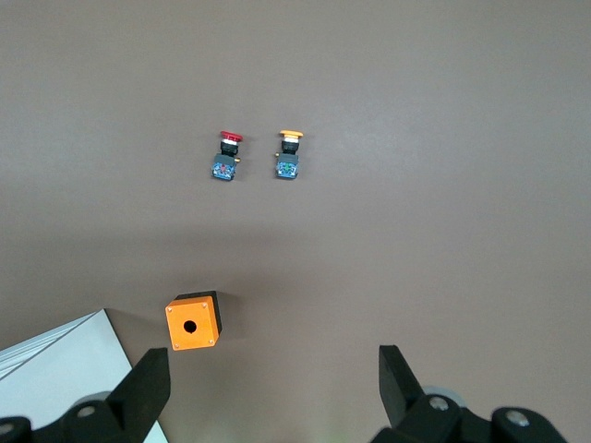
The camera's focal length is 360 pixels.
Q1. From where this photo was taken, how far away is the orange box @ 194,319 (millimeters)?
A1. 592 mm.

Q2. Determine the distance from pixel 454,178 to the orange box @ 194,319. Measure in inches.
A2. 19.9 in.

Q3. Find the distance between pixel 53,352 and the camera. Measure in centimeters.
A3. 49.6 cm.

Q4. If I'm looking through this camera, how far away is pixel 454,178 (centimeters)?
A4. 62.2 cm.

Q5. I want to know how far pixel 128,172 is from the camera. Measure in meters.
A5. 0.623 m.

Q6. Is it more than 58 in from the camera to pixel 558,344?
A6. Nope.

